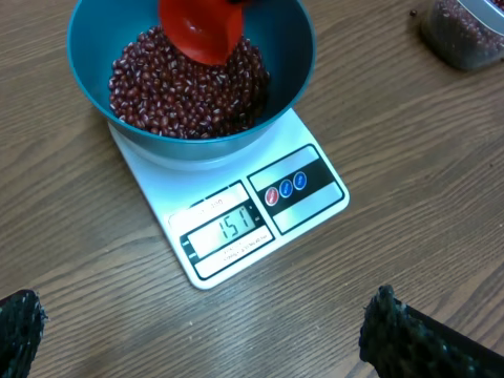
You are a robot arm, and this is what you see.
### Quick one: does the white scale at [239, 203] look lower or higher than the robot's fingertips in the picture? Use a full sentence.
In the picture, the white scale at [239, 203] appears higher than the robot's fingertips.

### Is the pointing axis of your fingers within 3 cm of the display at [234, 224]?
No.

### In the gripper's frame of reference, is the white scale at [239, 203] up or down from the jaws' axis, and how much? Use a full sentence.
The up/down move of the end effector in its own frame that lines it up with the white scale at [239, 203] is 5.7 cm down.

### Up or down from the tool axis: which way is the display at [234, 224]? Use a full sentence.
To aim directly at the display at [234, 224], the end effector must shift, in its own frame, down.

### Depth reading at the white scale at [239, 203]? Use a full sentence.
From where the picture was taken, the white scale is about 27.4 cm away.

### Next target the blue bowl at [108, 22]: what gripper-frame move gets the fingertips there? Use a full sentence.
My fingers reach the blue bowl once I move 7.7 cm to the left, 7.3 cm up and 21.9 cm forward.

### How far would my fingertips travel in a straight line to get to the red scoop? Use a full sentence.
The red scoop is located 22.1 cm from the end effector's fingertips.

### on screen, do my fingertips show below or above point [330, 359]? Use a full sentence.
In the photo, the fingertips are above point [330, 359].

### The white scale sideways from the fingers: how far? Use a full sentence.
The horizontal offset in the image from the tool tip to the white scale is 2.5 cm to the right.

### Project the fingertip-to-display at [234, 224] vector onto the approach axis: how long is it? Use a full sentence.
Along the gripper's pointing direction, the display at [234, 224] lies ahead of the fingertips by 15.9 cm.

